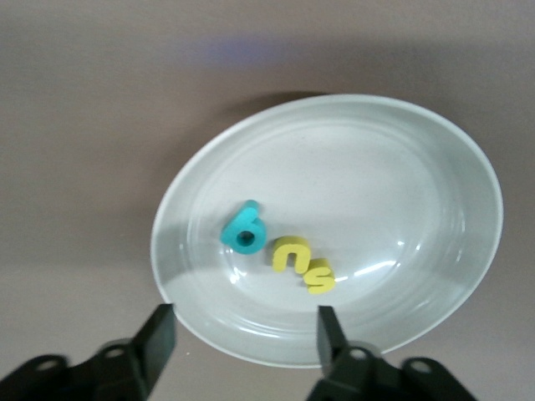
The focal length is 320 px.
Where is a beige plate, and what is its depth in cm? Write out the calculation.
Pixel: (376, 193)
Opposite edges: (152, 267), (500, 192)
Size in pixels = √((500 - 152)² + (267 - 192)²) = 356 px
Real size ≈ 19.1 cm
Depth = focal length · real size / size in pixels = 320 · 19.1 / 356 = 17.2 cm
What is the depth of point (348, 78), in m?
0.160
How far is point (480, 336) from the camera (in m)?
0.273
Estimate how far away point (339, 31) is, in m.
0.149
